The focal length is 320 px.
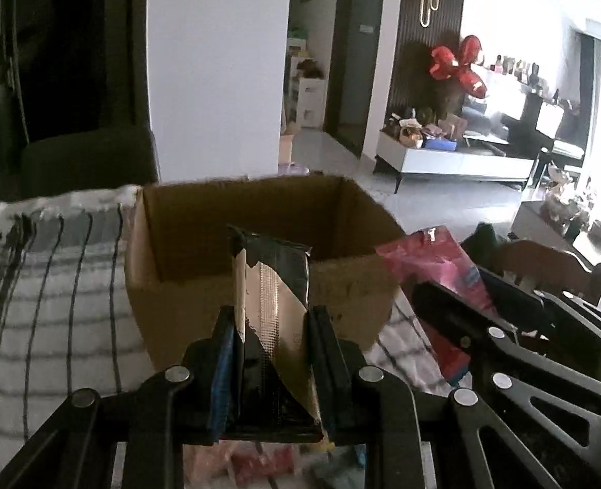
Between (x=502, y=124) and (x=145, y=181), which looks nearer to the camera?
(x=145, y=181)

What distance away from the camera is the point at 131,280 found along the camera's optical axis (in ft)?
0.62

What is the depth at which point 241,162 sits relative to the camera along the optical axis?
1454 mm

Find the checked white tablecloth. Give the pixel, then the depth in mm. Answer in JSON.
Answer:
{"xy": [60, 296], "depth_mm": 338}

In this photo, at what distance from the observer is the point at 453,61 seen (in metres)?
2.04

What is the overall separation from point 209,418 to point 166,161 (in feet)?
4.73

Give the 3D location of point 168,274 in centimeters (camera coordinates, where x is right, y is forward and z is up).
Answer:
(-15.8, 35.9, -3.7)

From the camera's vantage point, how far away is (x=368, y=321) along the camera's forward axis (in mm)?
293

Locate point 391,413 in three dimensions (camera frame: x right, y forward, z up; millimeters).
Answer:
(22, 64, -39)

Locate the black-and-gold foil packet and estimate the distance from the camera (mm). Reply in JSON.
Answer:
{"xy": [271, 291], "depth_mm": 115}

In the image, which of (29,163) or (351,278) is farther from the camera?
(29,163)

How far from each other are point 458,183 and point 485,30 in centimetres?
153.0

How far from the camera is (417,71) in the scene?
85.77 inches

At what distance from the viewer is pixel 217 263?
373mm

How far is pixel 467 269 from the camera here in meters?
0.15

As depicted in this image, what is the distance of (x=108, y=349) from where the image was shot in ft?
0.97

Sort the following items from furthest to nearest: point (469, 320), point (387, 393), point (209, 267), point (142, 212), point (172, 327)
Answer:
point (209, 267)
point (142, 212)
point (172, 327)
point (469, 320)
point (387, 393)

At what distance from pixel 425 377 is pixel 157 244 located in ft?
1.10

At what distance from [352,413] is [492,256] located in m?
0.50
